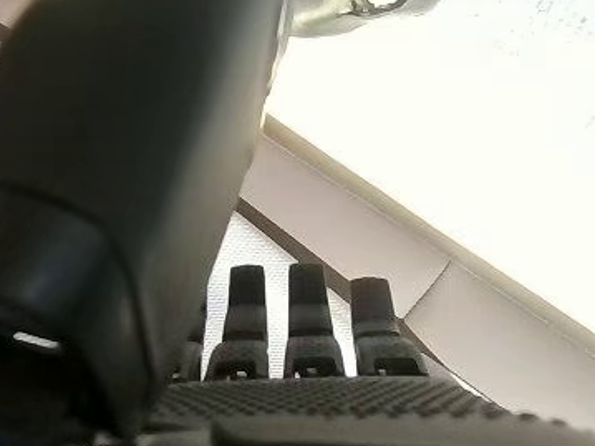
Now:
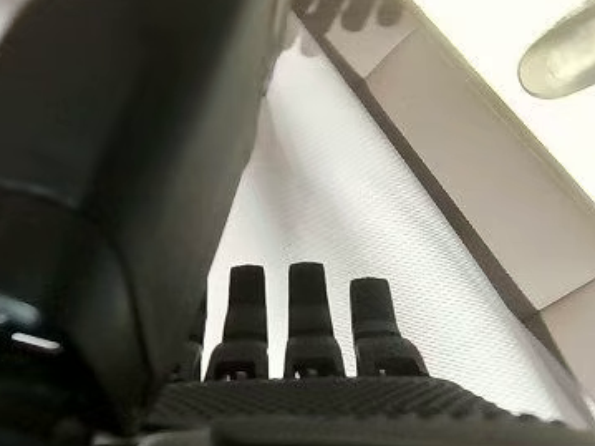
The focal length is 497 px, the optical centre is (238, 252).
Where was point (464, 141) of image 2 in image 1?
[297, 199]
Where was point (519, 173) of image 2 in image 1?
[343, 211]
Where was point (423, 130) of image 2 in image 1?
[263, 199]
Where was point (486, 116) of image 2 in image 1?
[307, 174]
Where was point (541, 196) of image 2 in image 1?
[363, 225]
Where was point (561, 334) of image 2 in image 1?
[406, 325]
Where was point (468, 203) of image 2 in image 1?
[312, 246]
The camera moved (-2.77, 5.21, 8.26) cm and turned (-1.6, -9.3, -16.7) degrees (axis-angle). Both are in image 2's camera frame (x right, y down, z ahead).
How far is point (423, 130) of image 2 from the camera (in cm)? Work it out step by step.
Same point in image 1: (263, 199)
Lens distortion: small
Without the rotation = (263, 199) rotated by (1.6, 9.3, 16.7) degrees = (361, 205)
Parallax in y = 205 - 130 = 75 px
Pixels from centre = 205 - 252 = -47 px
Depth = (focal length * move down - pixels from centre * move ahead) / parallax = (497 * 5.21 - (-47) * 8.26) / 75 = (2589.37 - (-388.22)) / 75 = 2977.59 / 75 = 39.7 cm
